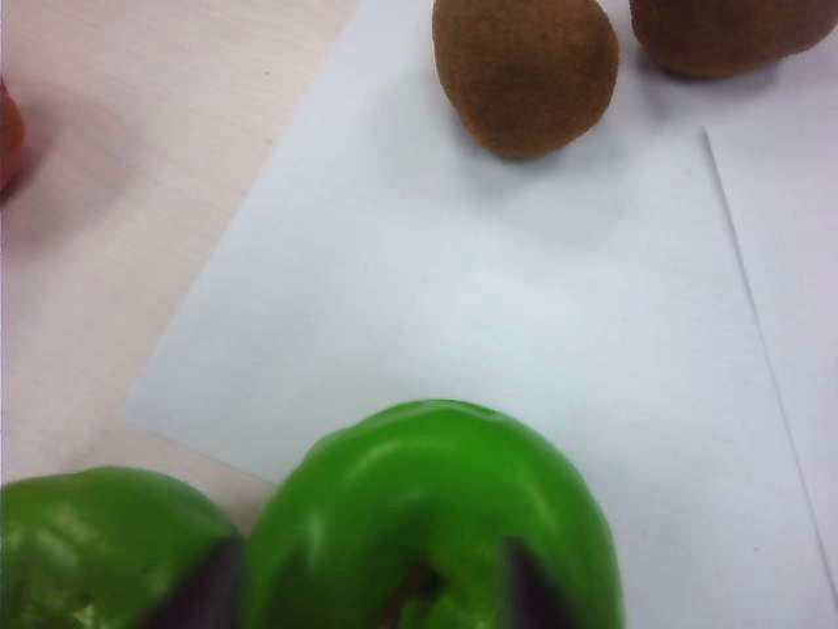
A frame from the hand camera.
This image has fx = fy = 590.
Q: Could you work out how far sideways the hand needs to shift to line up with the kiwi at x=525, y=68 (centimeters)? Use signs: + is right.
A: 3.7
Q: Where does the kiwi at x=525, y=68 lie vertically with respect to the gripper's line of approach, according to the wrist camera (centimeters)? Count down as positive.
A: -5.0
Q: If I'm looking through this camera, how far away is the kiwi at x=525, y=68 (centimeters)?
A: 18.4
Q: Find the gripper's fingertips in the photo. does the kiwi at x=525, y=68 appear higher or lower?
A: higher
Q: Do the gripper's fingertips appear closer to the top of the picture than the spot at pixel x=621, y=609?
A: yes
